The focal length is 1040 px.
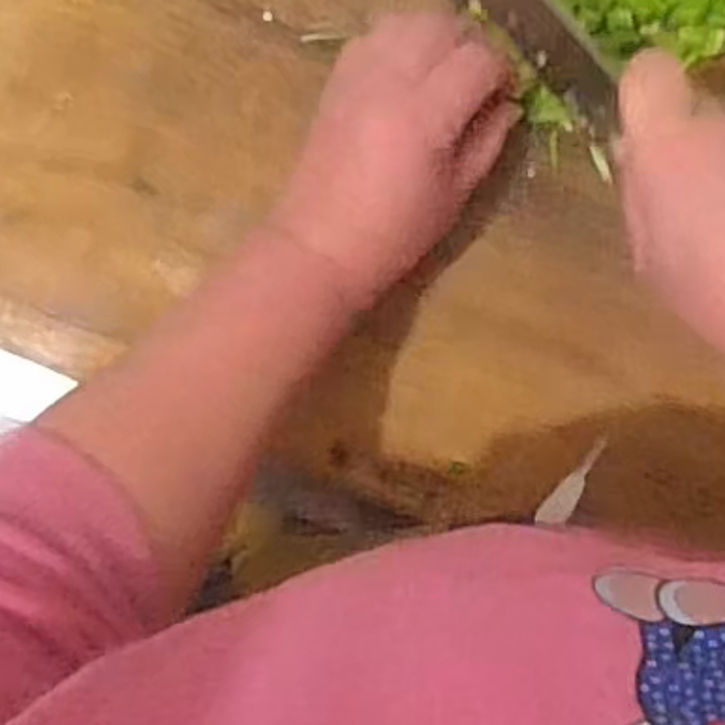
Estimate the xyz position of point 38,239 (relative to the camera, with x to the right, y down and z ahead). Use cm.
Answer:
(-15.1, -5.9, 48.7)

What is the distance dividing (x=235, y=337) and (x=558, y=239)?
17.1 cm

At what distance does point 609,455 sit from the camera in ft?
1.580

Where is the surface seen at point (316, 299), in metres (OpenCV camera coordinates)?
(-0.018, -0.026, 0.403)

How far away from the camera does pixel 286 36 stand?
46.6 cm

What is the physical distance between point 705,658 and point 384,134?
0.742 feet

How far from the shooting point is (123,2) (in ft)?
1.519

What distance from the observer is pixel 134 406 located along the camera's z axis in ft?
1.204

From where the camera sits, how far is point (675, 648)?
0.263 metres

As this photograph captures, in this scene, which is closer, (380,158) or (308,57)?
(380,158)

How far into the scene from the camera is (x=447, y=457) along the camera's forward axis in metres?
0.486

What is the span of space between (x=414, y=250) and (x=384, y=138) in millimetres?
47

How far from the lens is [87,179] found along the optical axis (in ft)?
1.567

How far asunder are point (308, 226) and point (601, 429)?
0.170m

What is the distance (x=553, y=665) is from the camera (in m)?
0.255

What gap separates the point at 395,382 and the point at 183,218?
124mm

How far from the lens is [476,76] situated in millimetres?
404

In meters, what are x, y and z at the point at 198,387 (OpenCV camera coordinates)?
(-0.058, 0.007, 0.377)

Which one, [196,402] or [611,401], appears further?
[611,401]

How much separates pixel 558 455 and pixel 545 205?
11.4 centimetres

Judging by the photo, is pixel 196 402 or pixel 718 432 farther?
pixel 718 432
